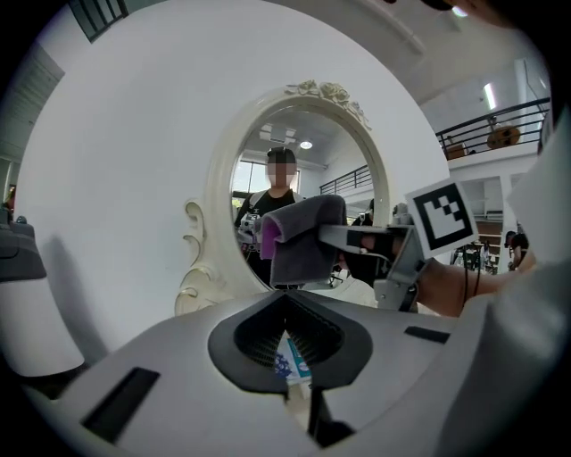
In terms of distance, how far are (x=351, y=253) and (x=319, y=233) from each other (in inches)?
2.16

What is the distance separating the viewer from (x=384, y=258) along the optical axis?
0.414 ft

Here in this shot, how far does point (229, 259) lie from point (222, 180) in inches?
5.87

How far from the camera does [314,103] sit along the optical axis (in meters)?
0.31

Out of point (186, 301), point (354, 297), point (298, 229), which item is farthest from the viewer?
point (354, 297)

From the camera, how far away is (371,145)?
0.36m

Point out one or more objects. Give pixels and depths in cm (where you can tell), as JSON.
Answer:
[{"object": "cloth", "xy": [303, 236], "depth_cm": 18.9}, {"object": "mirror", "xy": [259, 174]}]

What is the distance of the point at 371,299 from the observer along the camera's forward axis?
14.07 inches

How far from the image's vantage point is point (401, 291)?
11.3 centimetres

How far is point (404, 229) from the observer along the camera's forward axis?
10.4cm

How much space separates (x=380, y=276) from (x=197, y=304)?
0.32 meters

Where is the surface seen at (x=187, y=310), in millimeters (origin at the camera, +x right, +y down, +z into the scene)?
(-198, 173, 216)

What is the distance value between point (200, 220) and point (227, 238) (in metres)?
0.06

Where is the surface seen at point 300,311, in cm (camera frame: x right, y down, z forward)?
(1.1, 5.8, 8.3)

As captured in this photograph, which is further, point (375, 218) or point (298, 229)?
point (375, 218)

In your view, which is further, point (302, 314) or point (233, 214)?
point (233, 214)

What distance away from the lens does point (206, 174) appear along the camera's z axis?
0.746 feet

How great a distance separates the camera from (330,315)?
66 millimetres
